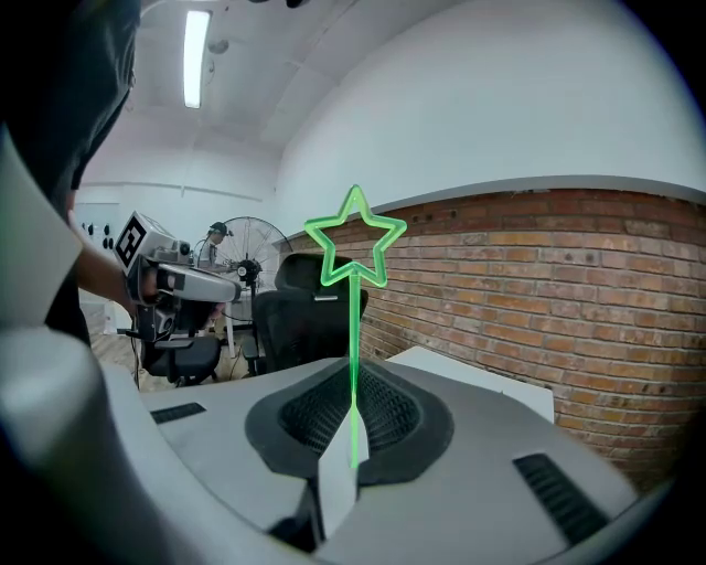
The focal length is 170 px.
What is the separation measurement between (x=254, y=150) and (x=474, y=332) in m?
3.67

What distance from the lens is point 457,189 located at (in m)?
0.53

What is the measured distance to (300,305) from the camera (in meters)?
0.62

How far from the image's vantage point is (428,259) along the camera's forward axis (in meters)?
0.75

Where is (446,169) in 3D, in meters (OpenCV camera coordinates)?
(0.361, -0.433, 0.540)

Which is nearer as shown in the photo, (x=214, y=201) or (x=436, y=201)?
(x=436, y=201)

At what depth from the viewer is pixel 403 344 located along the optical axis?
84.2cm

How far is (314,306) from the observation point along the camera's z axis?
65.5cm

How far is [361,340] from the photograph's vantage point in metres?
1.10

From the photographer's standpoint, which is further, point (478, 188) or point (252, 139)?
point (252, 139)

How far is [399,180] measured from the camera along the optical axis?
709mm

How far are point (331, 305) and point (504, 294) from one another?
2.243 ft

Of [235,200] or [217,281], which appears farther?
[235,200]

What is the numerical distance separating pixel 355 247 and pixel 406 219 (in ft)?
1.41

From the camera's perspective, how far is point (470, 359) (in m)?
0.58

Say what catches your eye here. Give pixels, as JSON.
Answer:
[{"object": "stick", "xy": [353, 332]}, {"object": "brick wall", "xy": [574, 288]}]

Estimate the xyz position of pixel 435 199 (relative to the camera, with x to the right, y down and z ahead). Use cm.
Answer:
(35.3, -35.1, 65.0)

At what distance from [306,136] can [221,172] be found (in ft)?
4.96
